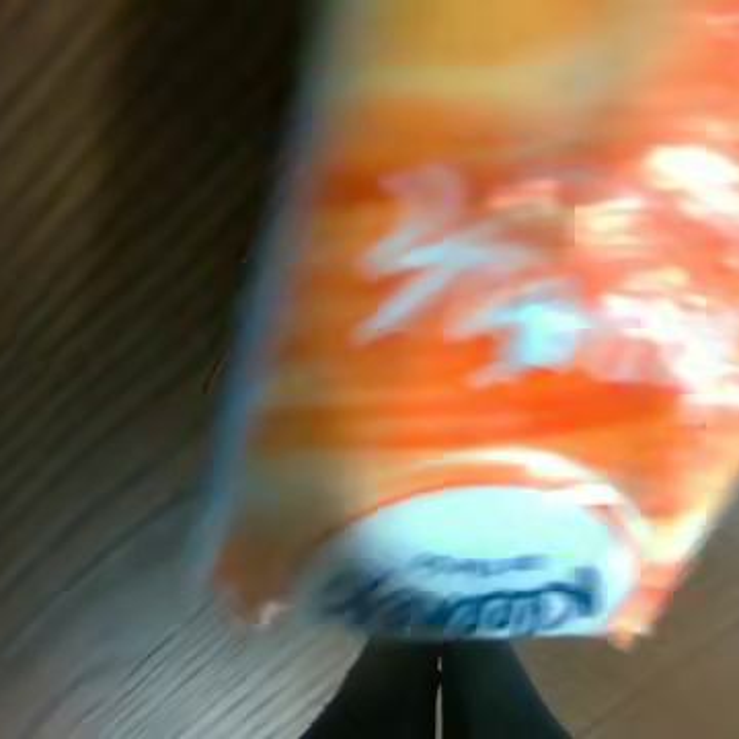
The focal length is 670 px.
Question: State the distance between the gripper fingertips and the orange packet at pixel <588, 308>. Tell me briefly.
Answer: 1.9 inches in a straight line.

